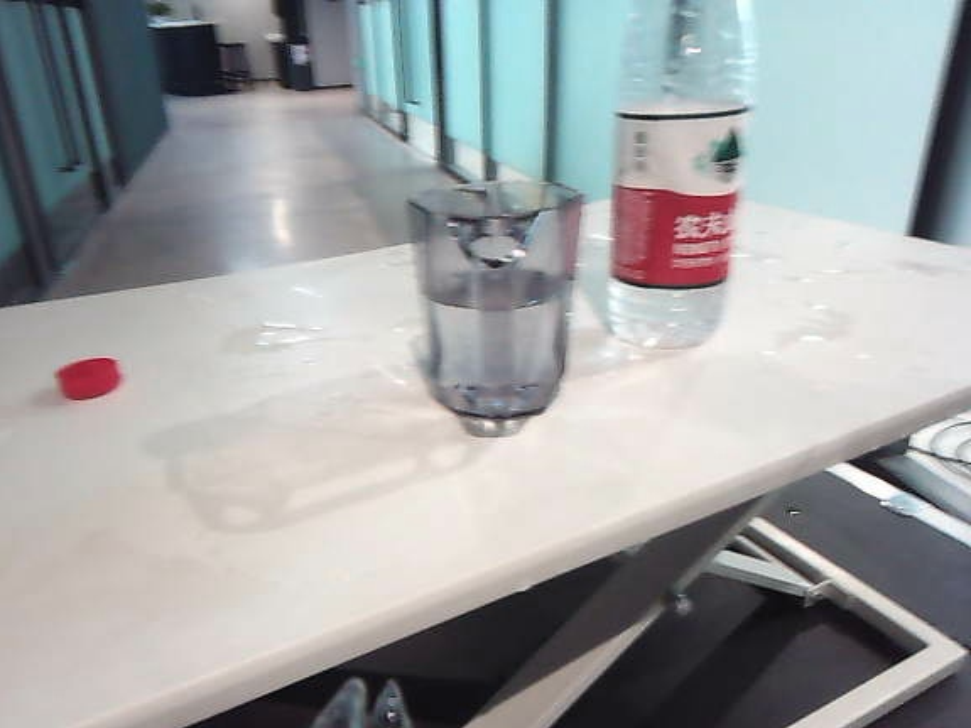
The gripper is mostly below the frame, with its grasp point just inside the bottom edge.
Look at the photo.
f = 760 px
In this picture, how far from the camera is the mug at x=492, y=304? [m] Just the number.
0.343
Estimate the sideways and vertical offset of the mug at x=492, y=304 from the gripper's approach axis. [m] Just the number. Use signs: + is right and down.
[0.028, 0.047]
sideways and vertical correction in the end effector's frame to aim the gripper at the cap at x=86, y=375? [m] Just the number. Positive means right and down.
[-0.193, 0.113]
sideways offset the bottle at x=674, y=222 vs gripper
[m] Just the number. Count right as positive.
0.128
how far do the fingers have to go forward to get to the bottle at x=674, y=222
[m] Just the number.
0.342
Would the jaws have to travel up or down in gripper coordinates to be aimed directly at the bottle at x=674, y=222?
down
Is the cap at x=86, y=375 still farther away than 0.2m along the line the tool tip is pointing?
Yes
